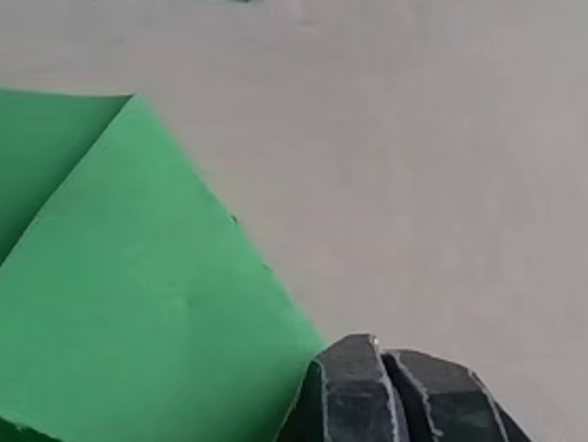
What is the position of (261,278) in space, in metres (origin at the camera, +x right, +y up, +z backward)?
(-0.004, -0.007, -0.105)

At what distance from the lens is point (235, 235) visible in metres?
0.109

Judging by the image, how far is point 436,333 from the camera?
0.110 m

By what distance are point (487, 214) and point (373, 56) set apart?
3.9 centimetres

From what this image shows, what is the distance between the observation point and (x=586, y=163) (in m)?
0.126

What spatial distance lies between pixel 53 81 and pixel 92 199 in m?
0.035

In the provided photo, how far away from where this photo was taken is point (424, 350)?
0.108m

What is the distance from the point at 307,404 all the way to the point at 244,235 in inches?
1.39

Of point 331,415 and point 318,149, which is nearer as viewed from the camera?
point 331,415

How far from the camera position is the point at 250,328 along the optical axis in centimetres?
10.0

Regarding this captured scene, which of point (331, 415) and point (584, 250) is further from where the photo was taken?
point (584, 250)

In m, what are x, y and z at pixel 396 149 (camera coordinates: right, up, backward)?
(0.016, 0.011, -0.130)

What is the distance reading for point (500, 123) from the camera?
13.2 cm

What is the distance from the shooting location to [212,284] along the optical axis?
0.103m

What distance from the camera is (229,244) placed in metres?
0.108

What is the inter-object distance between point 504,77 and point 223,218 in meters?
0.058

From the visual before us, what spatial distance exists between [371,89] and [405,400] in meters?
0.070

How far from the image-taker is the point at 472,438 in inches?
2.77

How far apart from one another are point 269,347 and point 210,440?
1.4 centimetres

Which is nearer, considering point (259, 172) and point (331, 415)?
point (331, 415)

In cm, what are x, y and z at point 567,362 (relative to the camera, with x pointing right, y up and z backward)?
(3.6, -1.9, -10.6)
